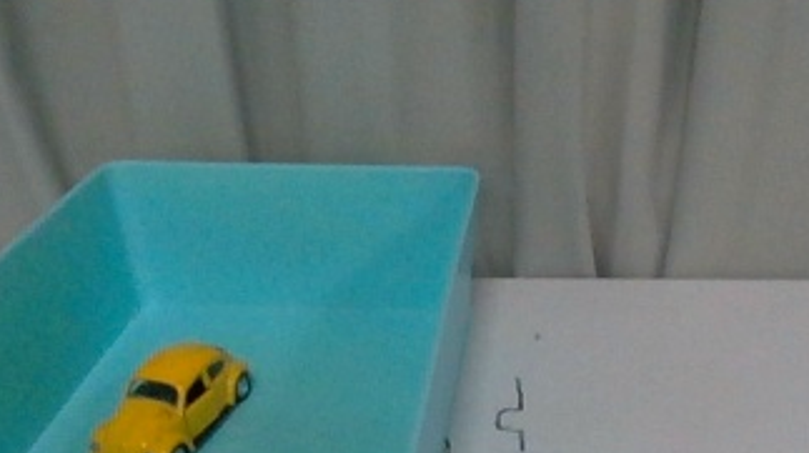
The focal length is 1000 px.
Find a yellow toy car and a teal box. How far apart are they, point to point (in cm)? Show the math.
Yellow toy car: pixel (189, 386), depth ≈ 51.0 cm
Teal box: pixel (321, 309), depth ≈ 64.3 cm
Offset in the image plane ≈ 6.1 cm
Depth offset = 64.3 - 51.0 = 13.3 cm
Straight-line distance = √(offset in the image plane² + depth offset²) = √(6.1² + 13.3²) = 14.6 cm
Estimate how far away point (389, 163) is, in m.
0.62
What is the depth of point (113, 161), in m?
0.62
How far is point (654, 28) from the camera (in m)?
0.57
